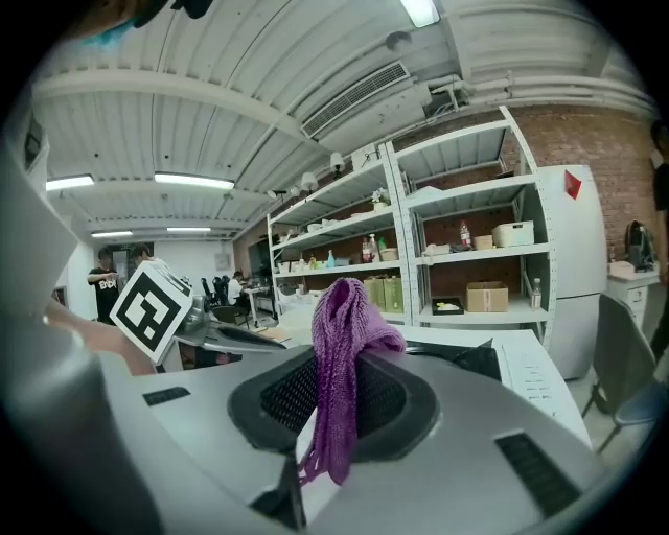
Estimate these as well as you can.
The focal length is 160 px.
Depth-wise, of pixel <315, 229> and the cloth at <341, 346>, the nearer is the cloth at <341, 346>.
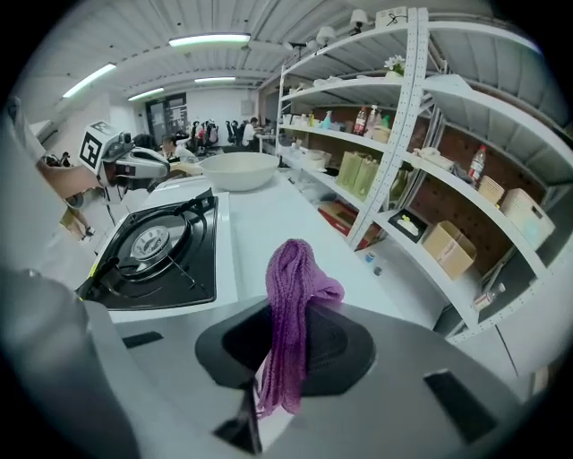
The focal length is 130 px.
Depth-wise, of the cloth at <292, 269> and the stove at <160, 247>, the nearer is the cloth.
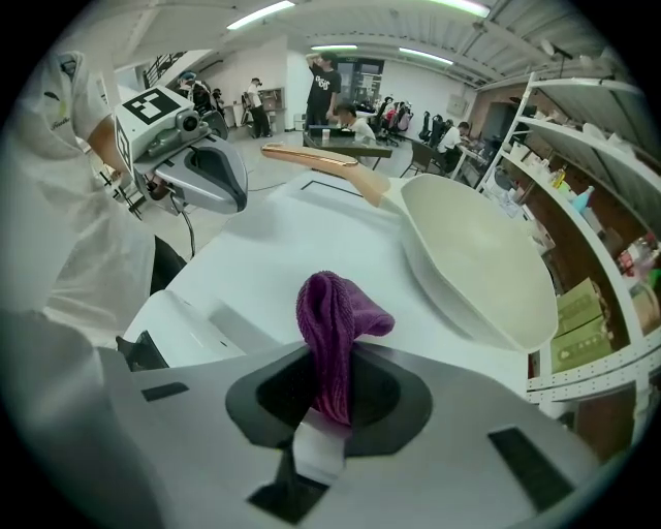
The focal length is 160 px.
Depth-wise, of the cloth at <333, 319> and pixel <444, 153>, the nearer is the cloth at <333, 319>.
